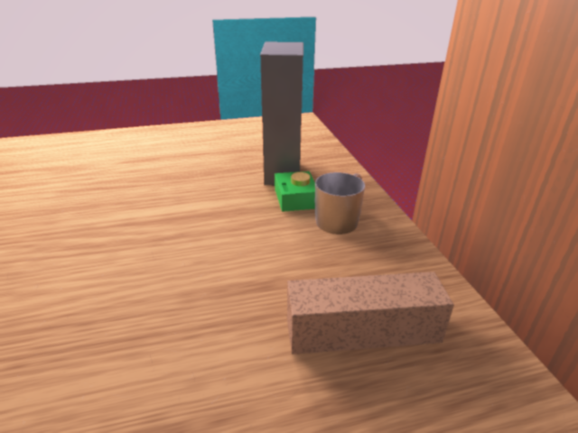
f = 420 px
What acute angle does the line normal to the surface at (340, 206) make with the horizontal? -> About 1°
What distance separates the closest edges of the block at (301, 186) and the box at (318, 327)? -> About 22 centimeters
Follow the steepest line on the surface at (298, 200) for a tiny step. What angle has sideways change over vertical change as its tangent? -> About 0°
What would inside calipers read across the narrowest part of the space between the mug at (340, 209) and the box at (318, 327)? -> About 15 centimeters
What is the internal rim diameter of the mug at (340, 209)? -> About 7 centimeters
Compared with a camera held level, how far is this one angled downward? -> About 33°
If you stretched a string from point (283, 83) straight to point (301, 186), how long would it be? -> About 16 centimeters
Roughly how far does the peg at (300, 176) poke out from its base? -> About 1 centimeter
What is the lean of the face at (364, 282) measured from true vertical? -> About 90°
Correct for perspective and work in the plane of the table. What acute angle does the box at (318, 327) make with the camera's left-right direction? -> About 6°
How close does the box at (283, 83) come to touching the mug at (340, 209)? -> About 9 centimeters
